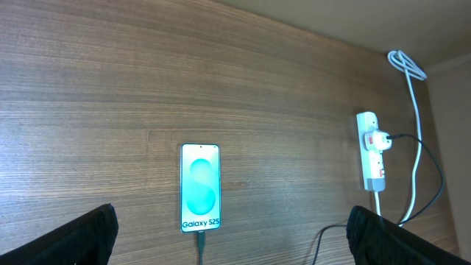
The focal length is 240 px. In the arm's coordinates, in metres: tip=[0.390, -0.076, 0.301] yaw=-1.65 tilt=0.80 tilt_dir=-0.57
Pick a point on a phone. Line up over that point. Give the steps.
Phone: pixel (200, 157)
Where the gripper would land: (146, 194)
Gap right in the picture ≈ 0.083 m
Gap up in the picture ≈ 0.064 m
Picture right, in the arm's axes = (cos(yaw), sin(yaw)) = (cos(-1.65), sin(-1.65)) = (-0.079, -0.997)
Picture up, in the arm's axes = (-sin(yaw), cos(yaw)) = (0.997, -0.079)
Move = gap right × picture right + gap up × picture up = 0.083 × (-0.079, -0.997) + 0.064 × (0.997, -0.079) = (0.057, -0.088) m
Target = tip + move = (0.390, -0.076) + (0.057, -0.088) = (0.447, -0.164) m
Distance to move = √(0.057² + (-0.088)²) = 0.105 m
Already lined up (within 0.02 m)? 0.105 ≥ 0.02, so no
